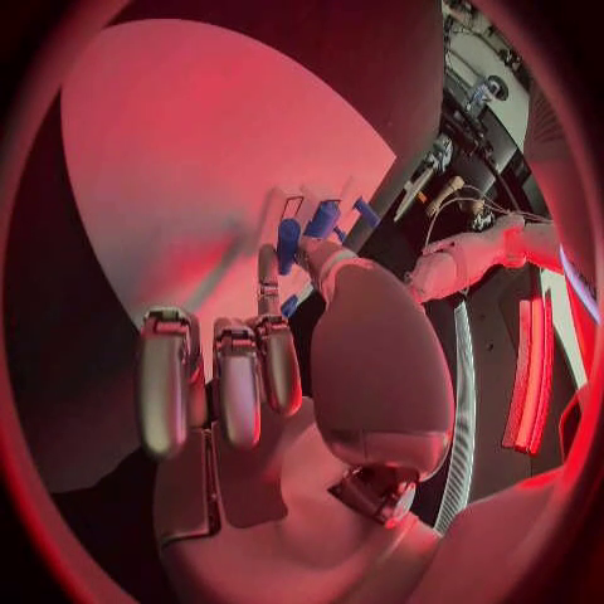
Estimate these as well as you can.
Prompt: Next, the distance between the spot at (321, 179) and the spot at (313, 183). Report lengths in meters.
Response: 0.011

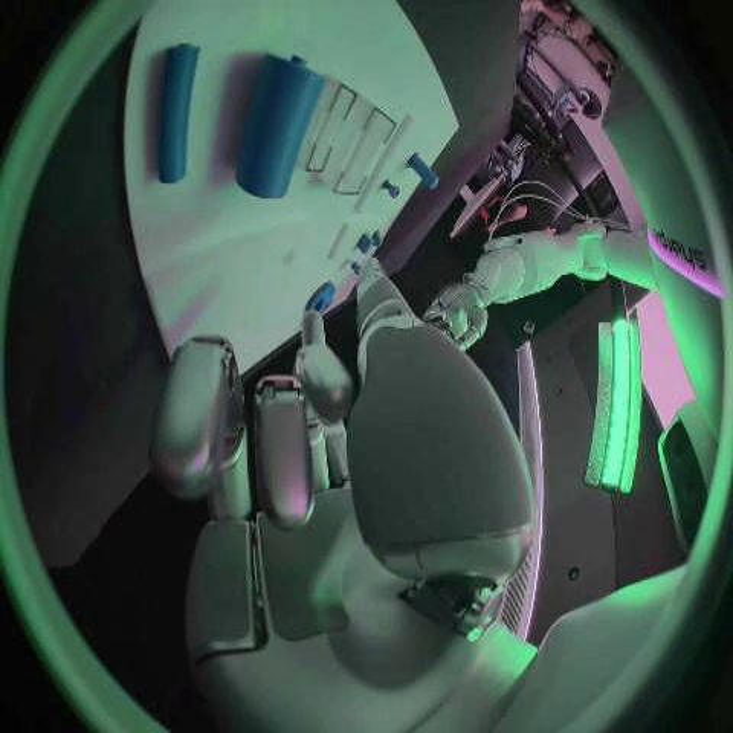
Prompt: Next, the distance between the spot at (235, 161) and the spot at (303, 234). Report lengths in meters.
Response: 0.107

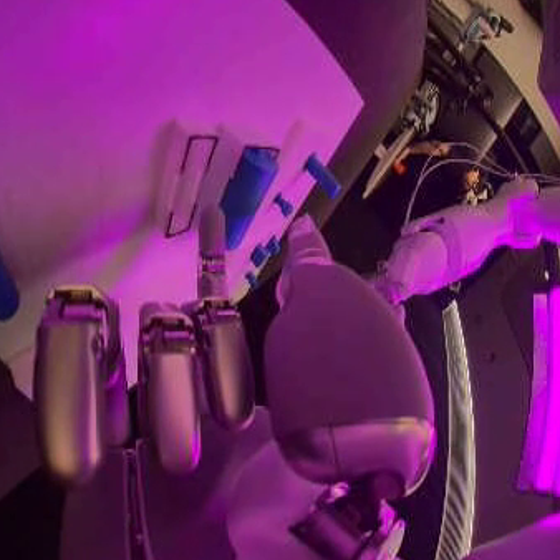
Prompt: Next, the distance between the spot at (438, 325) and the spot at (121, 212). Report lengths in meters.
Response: 3.028

